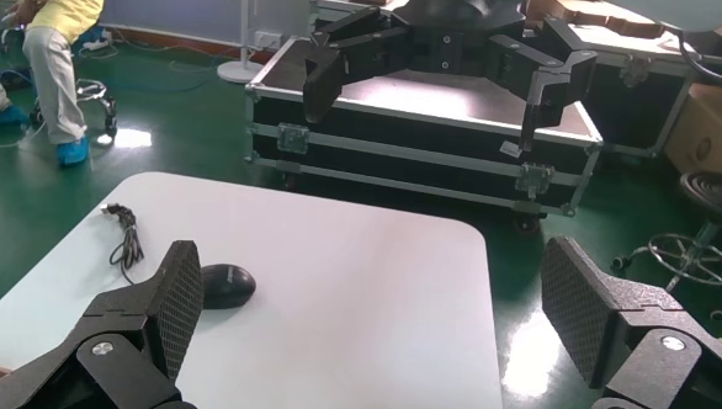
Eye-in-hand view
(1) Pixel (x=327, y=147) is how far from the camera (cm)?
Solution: 213.1cm
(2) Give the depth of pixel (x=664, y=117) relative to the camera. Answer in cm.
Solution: 278.0cm
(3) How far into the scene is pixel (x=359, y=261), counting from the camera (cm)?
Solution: 68.5cm
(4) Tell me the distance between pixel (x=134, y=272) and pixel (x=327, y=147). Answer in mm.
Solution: 1520mm
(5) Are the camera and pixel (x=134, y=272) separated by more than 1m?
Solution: No
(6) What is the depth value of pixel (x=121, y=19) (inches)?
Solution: 142.4in
